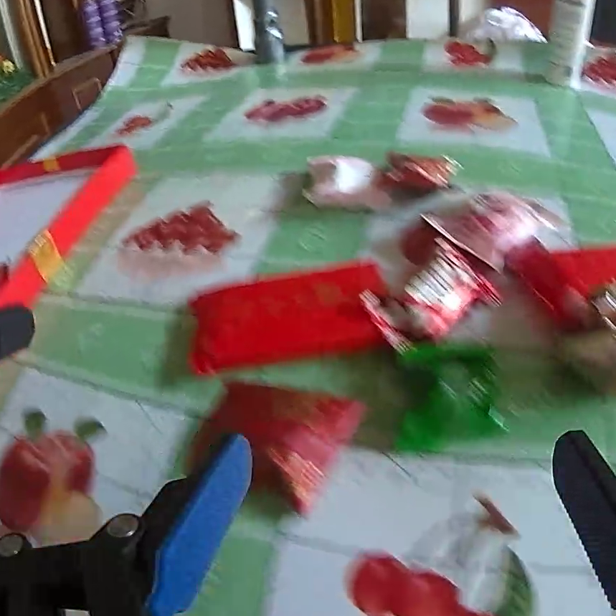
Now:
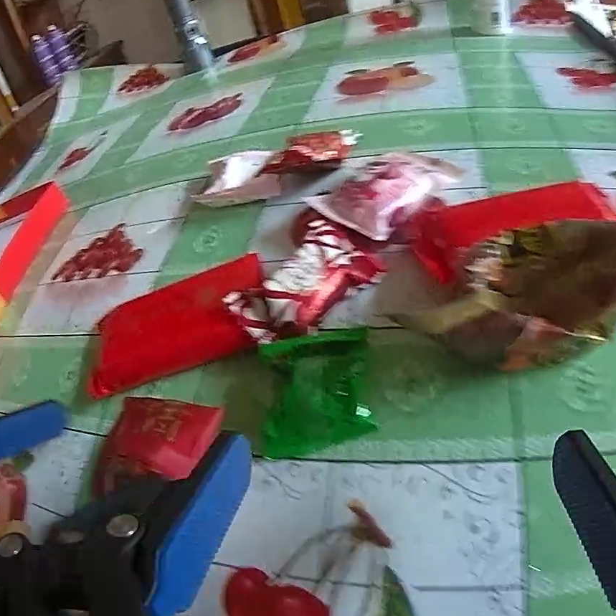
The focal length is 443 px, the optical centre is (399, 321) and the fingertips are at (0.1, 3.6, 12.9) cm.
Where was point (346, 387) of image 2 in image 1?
[482, 395]
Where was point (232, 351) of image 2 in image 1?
[359, 350]
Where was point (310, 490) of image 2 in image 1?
[438, 483]
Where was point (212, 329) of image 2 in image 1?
[339, 326]
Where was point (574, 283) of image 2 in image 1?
out of view
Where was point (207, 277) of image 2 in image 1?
[330, 275]
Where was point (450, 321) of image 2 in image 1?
[582, 349]
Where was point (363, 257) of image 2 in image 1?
[484, 282]
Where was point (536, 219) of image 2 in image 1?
out of view
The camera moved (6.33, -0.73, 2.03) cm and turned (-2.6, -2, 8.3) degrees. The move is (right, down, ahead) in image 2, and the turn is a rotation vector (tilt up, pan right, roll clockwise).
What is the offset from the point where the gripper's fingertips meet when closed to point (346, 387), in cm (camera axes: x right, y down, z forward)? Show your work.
In image 1: (482, 395)
Lens distortion: small
Without the rotation = (482, 395) rotated by (2.6, 2, -8.3) degrees = (506, 361)
Shift in x = 506 − 346 = 160 px
Pixels from centre = 506 − 399 = 107 px
Depth = (focal length × move right − pixels from centre × move ahead) / shift = (443 × 6.33 − 107 × 2.03) / 160 = (2804.19 − 217.21) / 160 = 2586.98 / 160 = 16.2 cm
Right of the camera = (x − centre x) × depth / focal length = (346 − 399) × 16.2 / 443 = -1.9 cm
Down from the camera = (y − centre y) × depth / focal length = (387 − 321) × 16.2 / 443 = 2.4 cm
From the fingertips = (right, down, depth) − fingertips = (-1.9, 2.4, 16.2) − (0.1, 3.6, 12.9) = (-2.0, -1.2, 3.3) cm
Between the fingers? no
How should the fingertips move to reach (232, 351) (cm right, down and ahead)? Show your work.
In image 1: (359, 350)
Lens distortion: small
Without the rotation = (359, 350) rotated by (2.6, 2, -8.3) degrees = (378, 334)
Shift in x = 378 − 232 = 146 px
Pixels from centre = 378 − 399 = -21 px
Depth = (focal length × move right − pixels from centre × move ahead) / shift = (443 × 6.33 − (-21) × 2.03) / 146 = (2804.19 − (-42.63)) / 146 = 2846.82 / 146 = 19.5 cm
Right of the camera ≈ -7.7 cm
Down from the camera ≈ 1.4 cm
From the fingertips = (right, down, depth) − fingertips = (-7.7, 1.4, 19.5) − (0.1, 3.6, 12.9) = (-7.8, -2.2, 6.6) cm
Between the fingers? no
